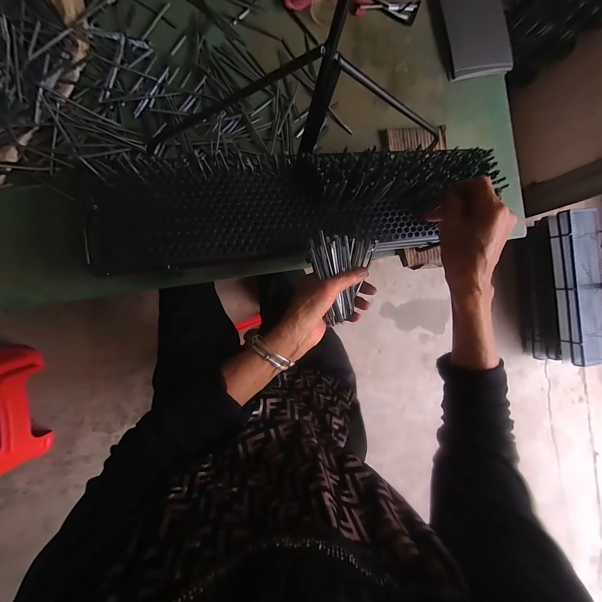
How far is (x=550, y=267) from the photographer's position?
110.4 cm

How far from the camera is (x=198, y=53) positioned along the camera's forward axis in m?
0.428

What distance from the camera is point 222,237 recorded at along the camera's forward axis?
0.354 m

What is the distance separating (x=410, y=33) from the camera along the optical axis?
49.6 cm

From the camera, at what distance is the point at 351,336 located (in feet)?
3.530

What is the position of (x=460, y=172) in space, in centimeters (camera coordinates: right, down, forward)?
(23.0, -18.5, 37.0)

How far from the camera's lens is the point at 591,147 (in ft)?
3.206

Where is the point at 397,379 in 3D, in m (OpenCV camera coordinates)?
(0.427, 0.347, 1.135)

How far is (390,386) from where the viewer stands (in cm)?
113.1

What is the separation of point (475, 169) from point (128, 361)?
3.780 feet

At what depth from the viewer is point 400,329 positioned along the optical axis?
1.134 meters

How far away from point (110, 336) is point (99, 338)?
0.102 feet

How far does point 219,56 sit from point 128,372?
1005mm

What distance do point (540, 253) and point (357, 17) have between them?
1.241 metres

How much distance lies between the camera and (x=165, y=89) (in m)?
0.419

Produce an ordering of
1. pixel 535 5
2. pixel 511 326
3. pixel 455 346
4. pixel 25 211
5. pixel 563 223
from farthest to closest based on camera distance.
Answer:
pixel 511 326, pixel 563 223, pixel 535 5, pixel 25 211, pixel 455 346

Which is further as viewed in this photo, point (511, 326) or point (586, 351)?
point (511, 326)

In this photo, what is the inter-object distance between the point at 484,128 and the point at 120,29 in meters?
0.669

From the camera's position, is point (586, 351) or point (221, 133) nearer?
point (221, 133)

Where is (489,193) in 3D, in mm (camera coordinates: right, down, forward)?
(201, -114, 273)

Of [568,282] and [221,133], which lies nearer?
[221,133]

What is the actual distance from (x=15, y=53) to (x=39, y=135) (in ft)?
0.334

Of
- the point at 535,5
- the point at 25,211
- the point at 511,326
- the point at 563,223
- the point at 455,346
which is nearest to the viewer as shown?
the point at 455,346
